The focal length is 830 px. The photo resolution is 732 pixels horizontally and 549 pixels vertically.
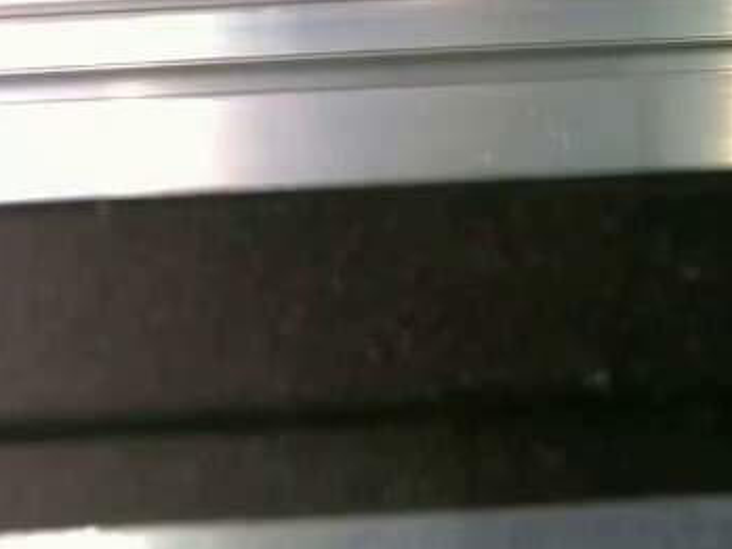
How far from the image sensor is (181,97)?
217 mm

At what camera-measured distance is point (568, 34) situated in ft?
0.653

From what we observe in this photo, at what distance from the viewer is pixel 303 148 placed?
0.697ft

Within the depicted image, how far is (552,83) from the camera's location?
0.206 m

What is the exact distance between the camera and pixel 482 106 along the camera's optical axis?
20.8 cm

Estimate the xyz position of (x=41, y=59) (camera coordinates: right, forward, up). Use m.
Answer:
(-0.081, 0.214, 0.054)

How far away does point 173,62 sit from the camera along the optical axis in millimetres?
211

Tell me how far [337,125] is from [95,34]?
0.064m

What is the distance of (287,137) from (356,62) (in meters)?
0.026

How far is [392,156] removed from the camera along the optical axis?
0.688 ft

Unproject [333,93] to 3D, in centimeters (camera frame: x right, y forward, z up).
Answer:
(-0.8, 21.2, 4.6)

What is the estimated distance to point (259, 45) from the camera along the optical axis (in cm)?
20.8

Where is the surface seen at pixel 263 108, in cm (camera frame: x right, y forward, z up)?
(-2.6, 21.4, 4.3)

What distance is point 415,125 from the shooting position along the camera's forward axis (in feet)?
0.687
